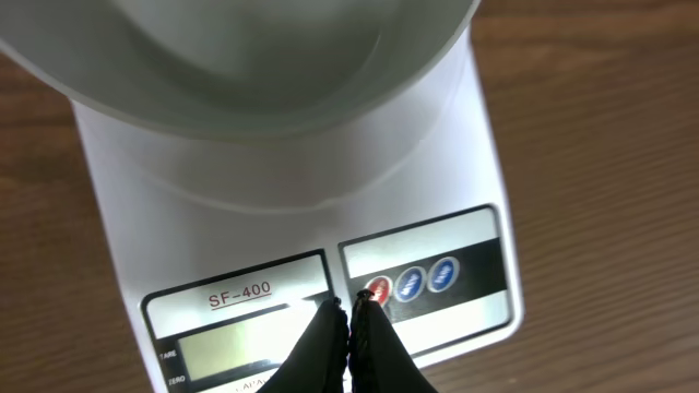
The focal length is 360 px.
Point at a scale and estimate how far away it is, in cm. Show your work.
Position in the image: (263, 227)
Opposite edges: (113, 259), (503, 188)
Size in the image = √((503 − 113)² + (259 − 188)²) = 396 px
Actual size ≈ 15.2 cm
Distance from the camera = focal length × actual size / size in the image = 360 × 15.2 / 396 = 13.8 cm
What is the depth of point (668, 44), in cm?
18.9
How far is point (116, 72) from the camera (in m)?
0.088
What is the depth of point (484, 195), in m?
0.147
